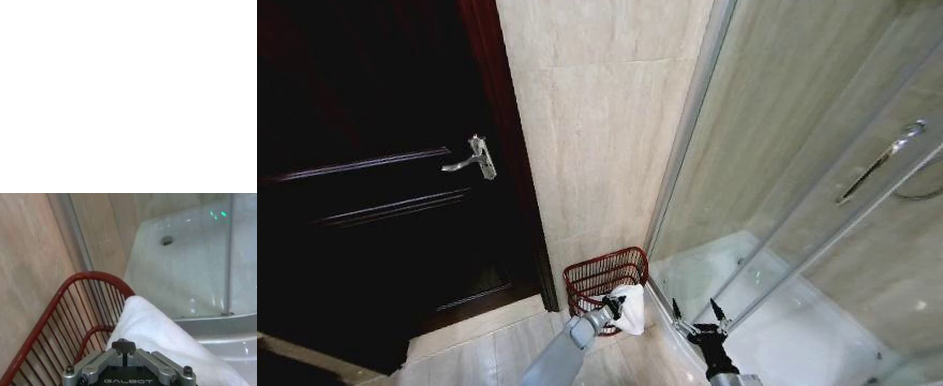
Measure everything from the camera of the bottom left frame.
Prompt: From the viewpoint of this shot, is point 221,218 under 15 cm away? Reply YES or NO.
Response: NO

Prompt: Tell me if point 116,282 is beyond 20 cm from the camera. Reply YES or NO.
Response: YES

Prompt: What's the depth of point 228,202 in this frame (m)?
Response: approx. 0.349 m

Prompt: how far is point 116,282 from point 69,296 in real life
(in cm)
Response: approx. 15.6 cm

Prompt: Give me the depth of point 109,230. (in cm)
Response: approx. 42.7 cm

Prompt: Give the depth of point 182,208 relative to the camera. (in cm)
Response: approx. 37.5 cm

